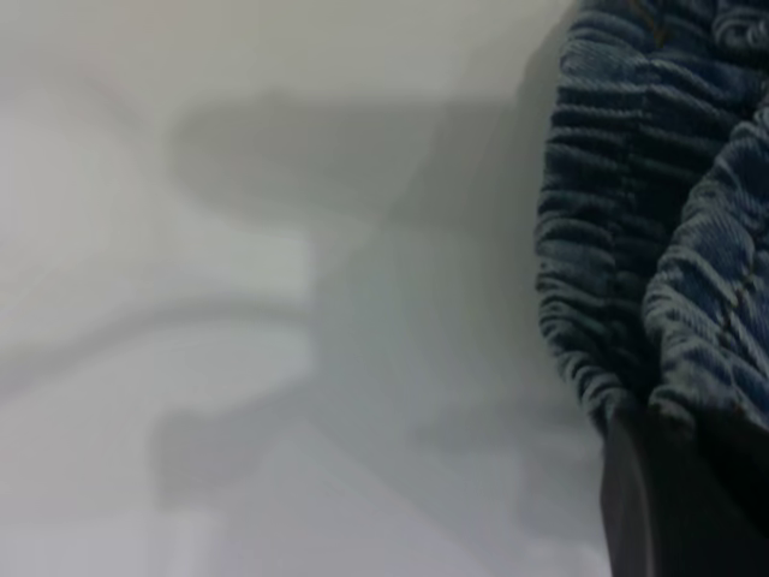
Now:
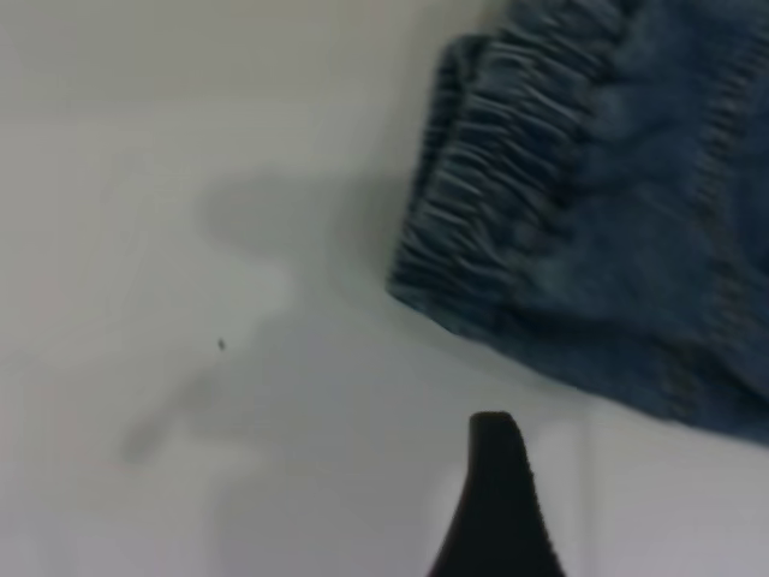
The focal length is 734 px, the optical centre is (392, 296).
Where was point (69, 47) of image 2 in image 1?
out of view
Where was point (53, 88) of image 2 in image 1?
out of view
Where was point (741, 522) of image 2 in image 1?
out of view
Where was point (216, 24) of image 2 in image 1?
out of view
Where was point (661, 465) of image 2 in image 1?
out of view
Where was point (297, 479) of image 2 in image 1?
out of view
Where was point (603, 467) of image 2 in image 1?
out of view
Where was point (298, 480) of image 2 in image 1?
out of view
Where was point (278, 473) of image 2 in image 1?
out of view
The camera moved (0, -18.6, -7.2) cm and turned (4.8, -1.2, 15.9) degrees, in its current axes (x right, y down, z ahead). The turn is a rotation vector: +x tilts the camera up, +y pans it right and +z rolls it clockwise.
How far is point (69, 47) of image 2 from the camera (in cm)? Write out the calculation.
Match in image 1: out of view, so can't triangulate
Estimated depth ≈ 28.8 cm
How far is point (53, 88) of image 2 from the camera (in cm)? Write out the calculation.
Match in image 1: out of view, so can't triangulate
Estimated depth ≈ 28.9 cm
